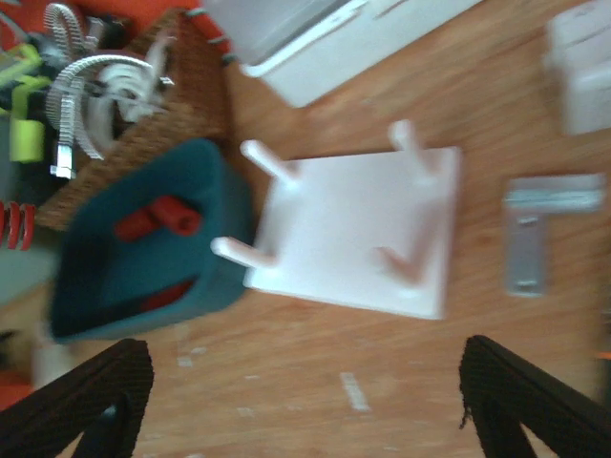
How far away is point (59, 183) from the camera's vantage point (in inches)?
17.11

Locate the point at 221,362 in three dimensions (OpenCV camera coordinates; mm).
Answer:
(-71, 118, 322)

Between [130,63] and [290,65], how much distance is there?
183mm

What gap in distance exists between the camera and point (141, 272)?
421 millimetres

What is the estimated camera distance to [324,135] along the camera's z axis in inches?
13.86

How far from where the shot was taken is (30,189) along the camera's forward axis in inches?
16.59

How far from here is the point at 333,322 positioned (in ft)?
0.92

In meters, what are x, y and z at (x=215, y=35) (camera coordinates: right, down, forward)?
(-0.115, -0.253, 0.487)

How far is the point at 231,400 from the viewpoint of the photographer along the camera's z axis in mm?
302

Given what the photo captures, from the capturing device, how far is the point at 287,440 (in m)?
0.27

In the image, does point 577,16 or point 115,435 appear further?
point 577,16

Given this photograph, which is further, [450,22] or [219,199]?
[450,22]

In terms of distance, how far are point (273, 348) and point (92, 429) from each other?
22.8 cm

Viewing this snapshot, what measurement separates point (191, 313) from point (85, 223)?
0.708 feet

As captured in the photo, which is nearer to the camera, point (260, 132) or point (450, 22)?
point (450, 22)

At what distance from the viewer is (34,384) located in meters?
0.46

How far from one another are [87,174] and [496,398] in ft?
1.41

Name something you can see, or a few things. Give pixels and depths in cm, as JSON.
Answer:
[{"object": "metal bracket", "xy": [535, 239], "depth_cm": 22.0}]
